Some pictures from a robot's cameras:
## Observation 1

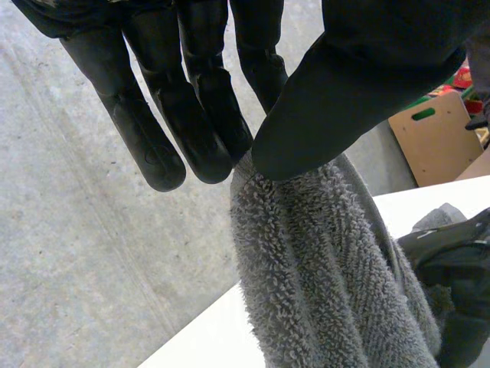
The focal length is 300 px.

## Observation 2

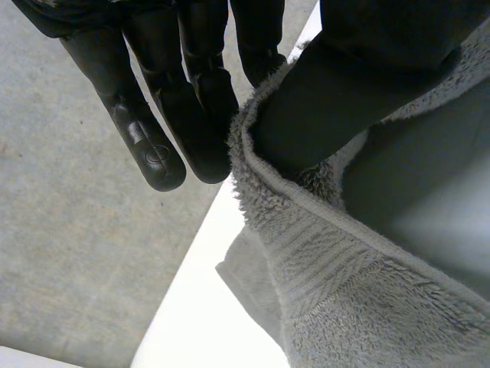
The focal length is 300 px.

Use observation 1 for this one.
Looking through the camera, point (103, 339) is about six hundred thirty millimetres away.
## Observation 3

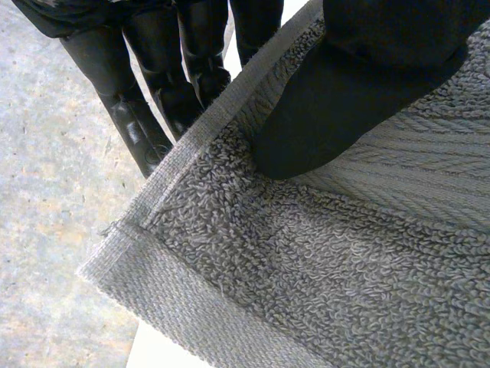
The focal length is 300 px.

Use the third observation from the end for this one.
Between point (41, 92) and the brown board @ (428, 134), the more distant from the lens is the brown board @ (428, 134).
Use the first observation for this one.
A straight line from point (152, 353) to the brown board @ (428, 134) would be one thousand three hundred sixty-seven millimetres long.
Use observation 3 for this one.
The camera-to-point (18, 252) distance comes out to four hundred fifty-five millimetres.
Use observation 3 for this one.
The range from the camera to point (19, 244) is four hundred fifty-five millimetres.
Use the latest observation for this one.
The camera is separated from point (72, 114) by four hundred eighty-one millimetres.
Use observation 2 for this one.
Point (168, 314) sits five hundred eighty-seven millimetres from the camera.
